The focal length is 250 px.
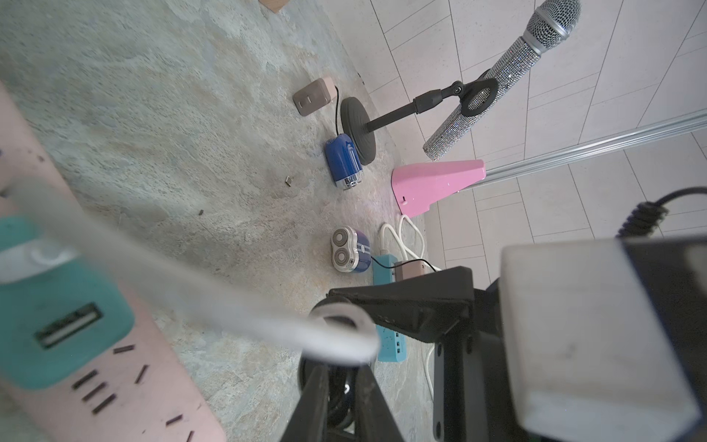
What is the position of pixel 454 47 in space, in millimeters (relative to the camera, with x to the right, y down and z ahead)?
(233, -360, 515)

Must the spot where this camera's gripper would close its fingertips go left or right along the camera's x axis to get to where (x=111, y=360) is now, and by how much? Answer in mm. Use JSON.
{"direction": "left", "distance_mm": 109}

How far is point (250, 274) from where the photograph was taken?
19.0 cm

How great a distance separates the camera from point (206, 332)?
156mm

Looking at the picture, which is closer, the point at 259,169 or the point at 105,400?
the point at 105,400

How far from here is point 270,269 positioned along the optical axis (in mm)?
208

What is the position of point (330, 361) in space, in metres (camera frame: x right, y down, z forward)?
(-0.005, 0.049, 0.101)

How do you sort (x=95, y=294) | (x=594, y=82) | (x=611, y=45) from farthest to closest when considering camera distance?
(x=594, y=82)
(x=611, y=45)
(x=95, y=294)

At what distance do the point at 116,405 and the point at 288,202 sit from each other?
0.170 m

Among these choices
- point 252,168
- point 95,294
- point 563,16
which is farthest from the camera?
point 563,16

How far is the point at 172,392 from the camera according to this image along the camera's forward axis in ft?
0.444

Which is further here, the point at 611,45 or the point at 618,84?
the point at 618,84

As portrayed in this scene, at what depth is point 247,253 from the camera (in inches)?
7.52

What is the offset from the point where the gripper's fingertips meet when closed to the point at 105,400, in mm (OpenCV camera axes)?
(-108, 21, 17)

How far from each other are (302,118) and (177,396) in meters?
0.256

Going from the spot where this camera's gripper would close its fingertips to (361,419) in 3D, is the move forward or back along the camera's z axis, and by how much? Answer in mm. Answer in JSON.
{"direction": "back", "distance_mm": 27}

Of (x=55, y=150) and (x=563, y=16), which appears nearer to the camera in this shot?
(x=55, y=150)

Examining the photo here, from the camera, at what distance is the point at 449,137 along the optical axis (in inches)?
16.71

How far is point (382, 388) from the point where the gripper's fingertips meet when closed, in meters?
0.319

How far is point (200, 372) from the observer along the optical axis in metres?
0.149

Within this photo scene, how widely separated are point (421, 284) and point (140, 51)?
21.1cm

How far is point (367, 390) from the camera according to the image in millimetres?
76

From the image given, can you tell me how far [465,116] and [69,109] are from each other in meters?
0.443

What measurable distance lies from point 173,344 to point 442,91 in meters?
0.441

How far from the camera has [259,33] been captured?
0.243 m

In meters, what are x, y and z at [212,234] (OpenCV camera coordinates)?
(-0.089, 0.001, 0.169)

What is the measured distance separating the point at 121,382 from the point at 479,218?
956 mm
